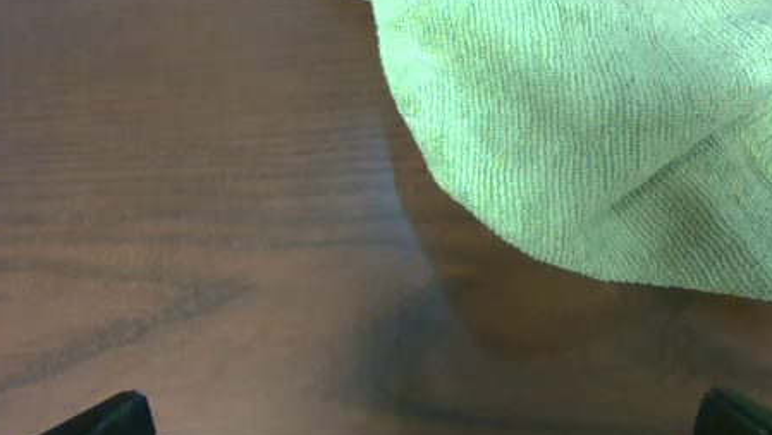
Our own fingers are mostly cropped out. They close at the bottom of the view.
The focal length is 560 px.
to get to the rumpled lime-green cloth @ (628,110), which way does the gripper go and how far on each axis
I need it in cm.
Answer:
5.6 centimeters to the right, 3.8 centimeters up, 7.6 centimeters forward
